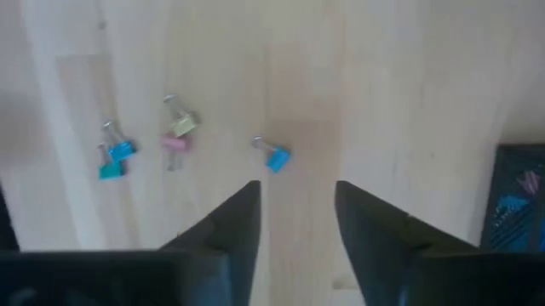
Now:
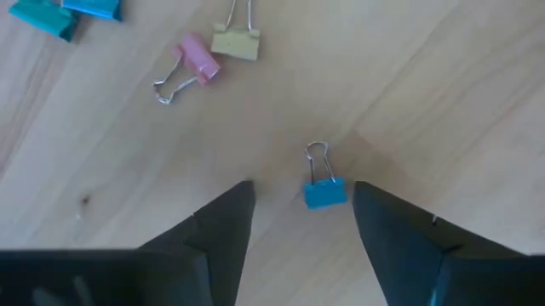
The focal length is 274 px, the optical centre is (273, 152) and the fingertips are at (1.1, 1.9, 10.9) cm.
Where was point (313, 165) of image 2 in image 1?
[263, 151]
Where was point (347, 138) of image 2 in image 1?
[266, 127]
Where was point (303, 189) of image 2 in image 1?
[267, 164]
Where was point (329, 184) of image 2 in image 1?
[276, 153]
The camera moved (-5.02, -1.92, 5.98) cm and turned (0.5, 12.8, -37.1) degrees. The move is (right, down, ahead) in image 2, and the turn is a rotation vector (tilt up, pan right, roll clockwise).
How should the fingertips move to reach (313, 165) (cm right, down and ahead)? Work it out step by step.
In image 1: (263, 151)
Lens distortion: small
Corrected for the turn = (263, 151) rotated by (-0.5, -12.8, 37.1) degrees = (206, 128)
Shift in x = 206 - 313 = -107 px
Pixels from centre = 206 - 273 = -67 px
Depth = (focal length × move right - pixels from centre × move ahead) / shift = (274 × (-5.02) - (-67) × 5.98) / (-107) = (-1375.48 - (-400.66)) / (-107) = -974.82 / (-107) = 9.1 cm
Right of the camera = (x - centre x) × depth / focal length = (313 - 273) × 9.1 / 274 = 1.3 cm
Down from the camera = (y - centre y) × depth / focal length = (165 - 152) × 9.1 / 274 = 0.4 cm
Offset = (right, down, depth) - fingertips = (1.3, 0.4, 9.1) - (1.1, 1.9, 10.9) = (0.2, -1.5, -1.8) cm
Would the fingertips close on that exact spot? no
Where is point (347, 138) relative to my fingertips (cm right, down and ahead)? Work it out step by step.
In image 1: (266, 127)
Lens distortion: small
Corrected for the turn = (266, 127) rotated by (-0.5, -12.8, 37.1) degrees = (224, 110)
Shift in x = 224 - 347 = -123 px
Pixels from centre = 224 - 273 = -49 px
Depth = (focal length × move right - pixels from centre × move ahead) / shift = (274 × (-5.02) - (-49) × 5.98) / (-123) = (-1375.48 - (-293.02)) / (-123) = -1082.46 / (-123) = 8.8 cm
Right of the camera = (x - centre x) × depth / focal length = (347 - 273) × 8.8 / 274 = 2.4 cm
Down from the camera = (y - centre y) × depth / focal length = (138 - 152) × 8.8 / 274 = -0.4 cm
Offset = (right, down, depth) - fingertips = (2.4, -0.4, 8.8) - (1.1, 1.9, 10.9) = (1.3, -2.3, -2.1) cm
Would the fingertips close on that exact spot? no
